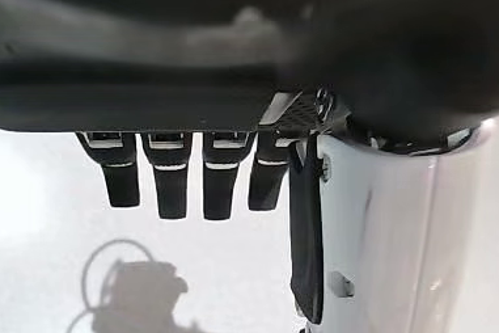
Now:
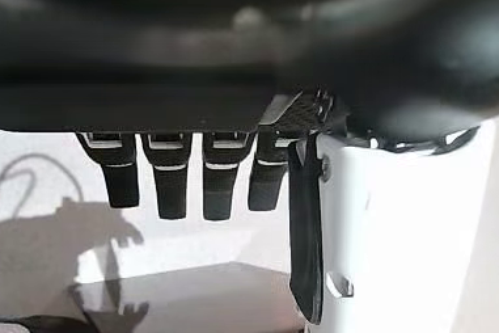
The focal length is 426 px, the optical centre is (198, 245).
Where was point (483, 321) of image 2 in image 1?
out of view
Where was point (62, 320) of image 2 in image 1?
out of view
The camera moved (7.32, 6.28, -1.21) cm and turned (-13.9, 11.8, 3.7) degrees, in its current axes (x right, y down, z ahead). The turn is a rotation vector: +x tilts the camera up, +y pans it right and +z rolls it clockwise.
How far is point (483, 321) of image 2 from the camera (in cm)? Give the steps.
In image 1: out of view, so can't triangulate
Depth by eye ≈ 84.8 cm
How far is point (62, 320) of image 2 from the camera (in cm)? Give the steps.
In image 1: out of view, so can't triangulate
Depth by eye ≈ 57.8 cm
